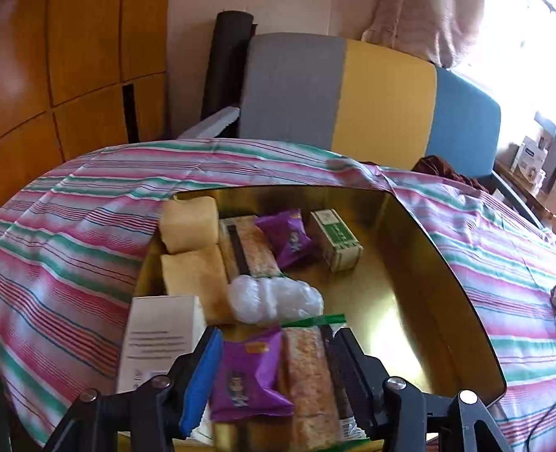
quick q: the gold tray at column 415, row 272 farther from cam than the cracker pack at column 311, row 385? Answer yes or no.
yes
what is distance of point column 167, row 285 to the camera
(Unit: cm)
18.9
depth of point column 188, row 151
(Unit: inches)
19.5
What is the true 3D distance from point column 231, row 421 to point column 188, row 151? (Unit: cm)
48.7
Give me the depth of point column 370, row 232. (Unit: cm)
32.2
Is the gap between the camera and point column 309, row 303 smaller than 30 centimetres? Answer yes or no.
yes
